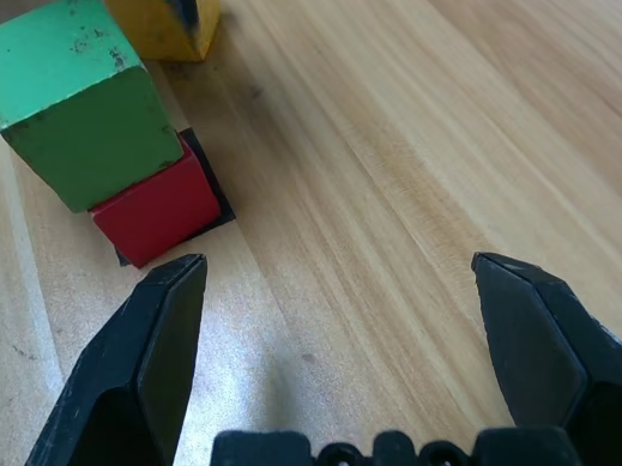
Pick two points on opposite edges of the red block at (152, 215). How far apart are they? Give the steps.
Actual size: about 4.1 cm
Edges: (115, 245), (204, 174)
Apparent size = sqrt((204 - 115)^2 + (245 - 174)^2) = 114 px
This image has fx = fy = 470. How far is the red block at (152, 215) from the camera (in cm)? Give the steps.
Depth = focal length * actual size / apparent size = 470 * 4.1 / 114 = 16.9 cm
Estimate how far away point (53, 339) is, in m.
0.172
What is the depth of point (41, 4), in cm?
26.9
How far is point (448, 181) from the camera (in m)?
0.194
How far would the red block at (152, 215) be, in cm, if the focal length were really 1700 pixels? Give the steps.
Depth = focal length * actual size / apparent size = 1700 * 4.1 / 114 = 61.1 cm
